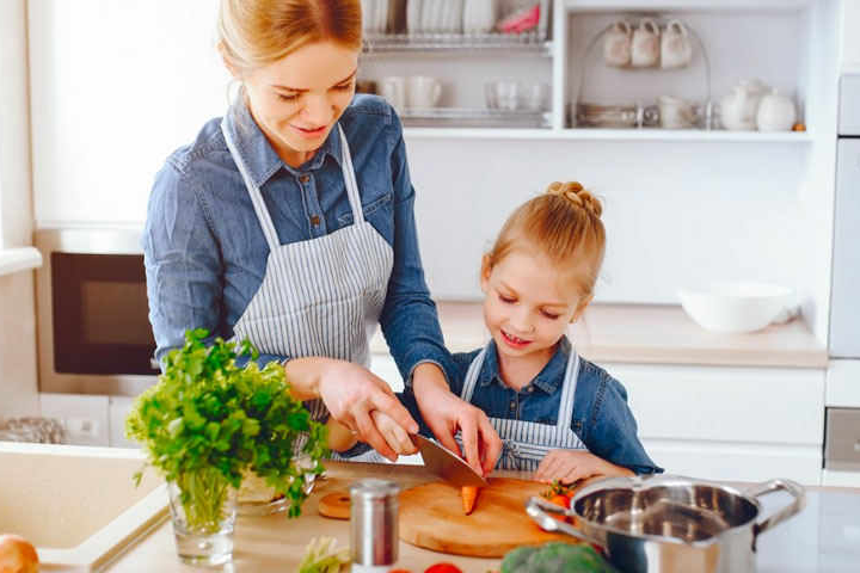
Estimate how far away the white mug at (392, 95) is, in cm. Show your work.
Edges: (398, 76), (398, 112)
True size ≈ 10.1 cm
Size in the image = 112 − 76 = 36 px
Focal length ≈ 1100 px
Distance from the camera = focal length × true size / size in the image = 1100 × 10.1 / 36 = 308.6 cm
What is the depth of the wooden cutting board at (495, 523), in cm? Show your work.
Edges: (401, 541), (559, 534)
True size ≈ 17.2 cm
Size in the image = √((559 − 401)² + (541 − 534)²) = 158 px
Distance from the camera = focal length × true size / size in the image = 1100 × 17.2 / 158 = 119.7 cm
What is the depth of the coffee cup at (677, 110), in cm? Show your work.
Edges: (657, 112), (697, 112)
True size ≈ 10.9 cm
Size in the image = 697 − 657 = 40 px
Distance from the camera = focal length × true size / size in the image = 1100 × 10.9 / 40 = 299.8 cm
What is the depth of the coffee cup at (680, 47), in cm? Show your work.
Edges: (676, 20), (676, 68)
True size ≈ 13.1 cm
Size in the image = 68 − 20 = 48 px
Distance from the camera = focal length × true size / size in the image = 1100 × 13.1 / 48 = 300.2 cm
